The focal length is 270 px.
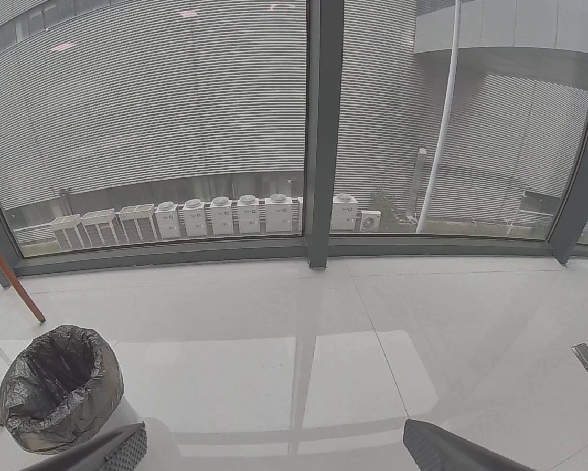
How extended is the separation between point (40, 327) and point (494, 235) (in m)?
1.957

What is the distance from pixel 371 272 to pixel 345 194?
0.304 meters

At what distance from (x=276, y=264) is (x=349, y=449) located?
0.682m

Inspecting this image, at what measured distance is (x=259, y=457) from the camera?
424 millimetres

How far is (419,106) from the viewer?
0.922m

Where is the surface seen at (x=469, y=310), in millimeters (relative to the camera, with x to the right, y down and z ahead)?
(609, 231, 821)

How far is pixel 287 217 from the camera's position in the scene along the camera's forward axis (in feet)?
3.434

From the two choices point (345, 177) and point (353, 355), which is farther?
point (345, 177)

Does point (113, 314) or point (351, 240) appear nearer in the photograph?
point (113, 314)

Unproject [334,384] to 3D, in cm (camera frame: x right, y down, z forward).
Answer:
(10.4, 35.2, 58.8)

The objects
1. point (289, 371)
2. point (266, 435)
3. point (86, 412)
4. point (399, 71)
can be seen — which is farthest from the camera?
point (399, 71)

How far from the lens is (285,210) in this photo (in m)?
1.034

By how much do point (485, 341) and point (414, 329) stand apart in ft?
0.795

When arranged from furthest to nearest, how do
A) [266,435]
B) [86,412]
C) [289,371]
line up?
[289,371] → [266,435] → [86,412]

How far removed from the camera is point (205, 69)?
79.8 cm

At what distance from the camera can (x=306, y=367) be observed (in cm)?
62.9

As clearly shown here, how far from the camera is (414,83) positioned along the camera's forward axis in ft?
2.929

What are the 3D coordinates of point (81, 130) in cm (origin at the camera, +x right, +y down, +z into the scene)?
(-73.6, -41.2, 79.7)

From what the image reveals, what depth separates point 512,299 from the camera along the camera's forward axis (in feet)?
2.882

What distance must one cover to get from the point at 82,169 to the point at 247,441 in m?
1.062

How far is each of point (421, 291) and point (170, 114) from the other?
1039 mm

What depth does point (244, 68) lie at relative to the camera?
0.825m

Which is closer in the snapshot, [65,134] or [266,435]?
[266,435]
